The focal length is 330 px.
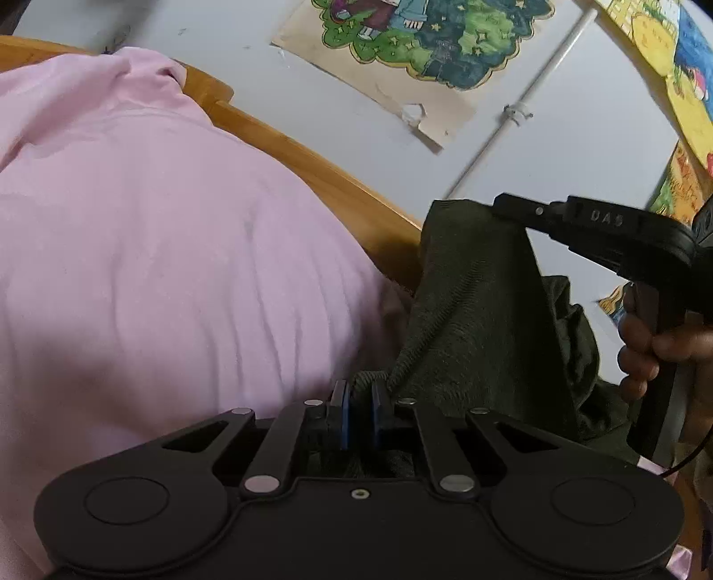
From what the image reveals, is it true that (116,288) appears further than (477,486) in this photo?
Yes

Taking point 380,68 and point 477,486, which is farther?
point 380,68

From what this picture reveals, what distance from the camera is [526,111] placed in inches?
14.05

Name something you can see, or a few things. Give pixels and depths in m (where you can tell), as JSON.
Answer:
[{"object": "pink sheet", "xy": [156, 244], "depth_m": 0.136}, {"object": "dark olive-green knit garment", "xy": [481, 312]}]

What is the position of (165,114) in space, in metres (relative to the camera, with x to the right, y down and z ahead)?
(-0.136, -0.139, 0.175)

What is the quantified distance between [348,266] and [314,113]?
22.8 cm

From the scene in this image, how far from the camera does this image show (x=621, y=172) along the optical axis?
0.394 metres

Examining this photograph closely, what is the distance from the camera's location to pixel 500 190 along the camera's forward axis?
0.410 metres

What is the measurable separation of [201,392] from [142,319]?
0.041 meters

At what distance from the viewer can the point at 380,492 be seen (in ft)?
0.199

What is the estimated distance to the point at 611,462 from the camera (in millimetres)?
59

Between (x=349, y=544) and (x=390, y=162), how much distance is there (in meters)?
0.415

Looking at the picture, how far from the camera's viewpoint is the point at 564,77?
337 mm

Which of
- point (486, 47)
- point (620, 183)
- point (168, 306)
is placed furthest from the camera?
point (620, 183)

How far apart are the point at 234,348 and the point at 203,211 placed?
0.255ft

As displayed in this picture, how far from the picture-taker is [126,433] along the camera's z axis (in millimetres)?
97

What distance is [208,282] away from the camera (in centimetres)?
15.5

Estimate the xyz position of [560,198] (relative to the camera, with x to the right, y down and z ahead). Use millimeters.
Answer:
(288, -173, 415)
